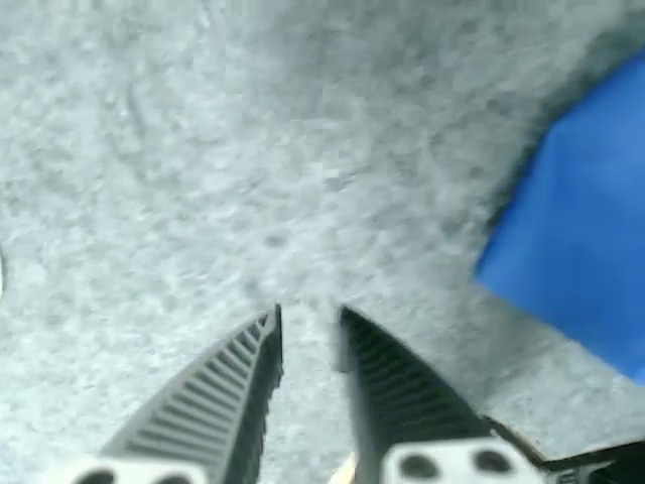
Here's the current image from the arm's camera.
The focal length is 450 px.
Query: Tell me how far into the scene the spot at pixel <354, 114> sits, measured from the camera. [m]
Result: 0.172
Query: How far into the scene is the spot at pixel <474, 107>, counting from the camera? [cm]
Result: 17.3
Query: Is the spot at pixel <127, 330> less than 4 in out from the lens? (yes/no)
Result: no
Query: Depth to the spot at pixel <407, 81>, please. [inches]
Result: 6.6
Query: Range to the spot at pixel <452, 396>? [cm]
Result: 9.3
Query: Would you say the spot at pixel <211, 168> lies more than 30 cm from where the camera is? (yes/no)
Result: no
